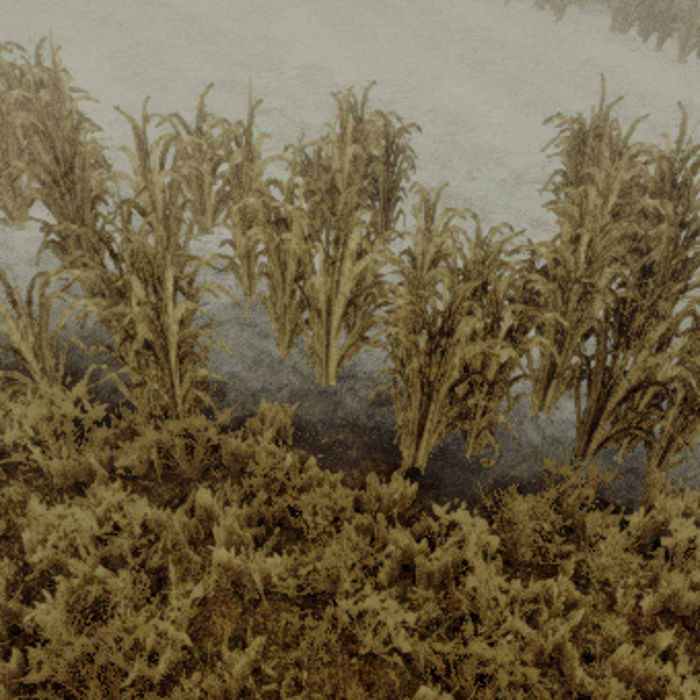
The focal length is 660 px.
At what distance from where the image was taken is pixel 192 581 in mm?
4514

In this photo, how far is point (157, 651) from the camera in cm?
385

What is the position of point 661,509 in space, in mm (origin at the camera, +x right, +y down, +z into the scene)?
(2351, 1193, 4841)

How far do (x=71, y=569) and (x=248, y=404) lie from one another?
81.8 inches

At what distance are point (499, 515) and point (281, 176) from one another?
21.1 feet

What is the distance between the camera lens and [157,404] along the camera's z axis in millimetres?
5126

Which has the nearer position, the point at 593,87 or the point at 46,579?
the point at 46,579

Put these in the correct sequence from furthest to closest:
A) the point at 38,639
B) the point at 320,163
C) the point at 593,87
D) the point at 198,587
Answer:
1. the point at 593,87
2. the point at 320,163
3. the point at 38,639
4. the point at 198,587

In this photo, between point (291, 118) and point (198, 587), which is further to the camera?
point (291, 118)

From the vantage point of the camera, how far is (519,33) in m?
15.6

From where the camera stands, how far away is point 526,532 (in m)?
4.56

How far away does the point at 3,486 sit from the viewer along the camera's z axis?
517 cm

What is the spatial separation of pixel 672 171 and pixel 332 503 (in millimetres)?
4978

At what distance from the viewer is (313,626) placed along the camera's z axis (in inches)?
160

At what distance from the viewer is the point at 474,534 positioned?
171 inches

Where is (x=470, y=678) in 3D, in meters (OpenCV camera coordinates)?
(0.72, 1.91, 3.87)

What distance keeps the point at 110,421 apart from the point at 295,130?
6657 mm

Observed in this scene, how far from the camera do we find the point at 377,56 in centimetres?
1387

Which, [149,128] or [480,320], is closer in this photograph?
[480,320]

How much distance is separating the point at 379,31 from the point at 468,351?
42.4 ft

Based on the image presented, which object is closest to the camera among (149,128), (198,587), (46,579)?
(198,587)

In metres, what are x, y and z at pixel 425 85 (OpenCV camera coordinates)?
(1.50, -5.19, 12.68)

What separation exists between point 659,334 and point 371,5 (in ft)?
50.0
